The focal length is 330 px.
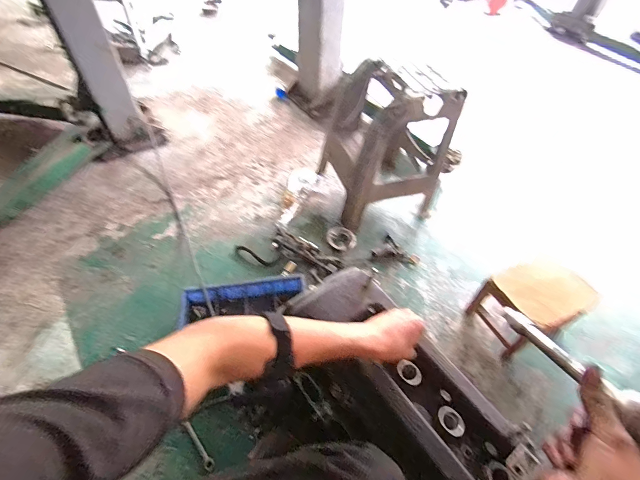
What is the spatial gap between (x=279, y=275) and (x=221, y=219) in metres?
0.437

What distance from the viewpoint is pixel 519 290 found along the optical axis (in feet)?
3.729

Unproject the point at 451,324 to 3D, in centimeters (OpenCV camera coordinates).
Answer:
(52.6, 33.5, 130.8)

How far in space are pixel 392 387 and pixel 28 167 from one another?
1.951m

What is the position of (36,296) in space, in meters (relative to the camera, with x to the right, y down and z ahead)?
(-1.069, 0.212, 1.235)

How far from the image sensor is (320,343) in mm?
392

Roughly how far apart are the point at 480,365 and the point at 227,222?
3.941ft

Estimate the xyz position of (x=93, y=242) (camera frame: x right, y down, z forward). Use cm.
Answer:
(-102.5, 1.2, 148.0)

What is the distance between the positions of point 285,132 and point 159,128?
30.25 inches

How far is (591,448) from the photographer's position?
0.832ft

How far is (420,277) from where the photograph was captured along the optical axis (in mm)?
1433

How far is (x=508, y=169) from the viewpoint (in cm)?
251.2

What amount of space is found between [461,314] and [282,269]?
0.757 metres

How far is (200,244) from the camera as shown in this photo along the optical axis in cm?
147.7

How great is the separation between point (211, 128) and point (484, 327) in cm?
192.4

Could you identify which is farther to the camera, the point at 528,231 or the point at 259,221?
the point at 528,231

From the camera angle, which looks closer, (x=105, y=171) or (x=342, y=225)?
(x=342, y=225)

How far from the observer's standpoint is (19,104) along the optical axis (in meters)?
1.956

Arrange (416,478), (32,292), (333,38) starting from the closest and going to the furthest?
(416,478)
(32,292)
(333,38)

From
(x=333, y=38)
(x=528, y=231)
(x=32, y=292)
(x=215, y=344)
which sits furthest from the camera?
(x=528, y=231)

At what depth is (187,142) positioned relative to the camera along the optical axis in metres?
1.975

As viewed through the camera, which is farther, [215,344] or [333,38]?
[333,38]

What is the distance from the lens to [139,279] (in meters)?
1.372
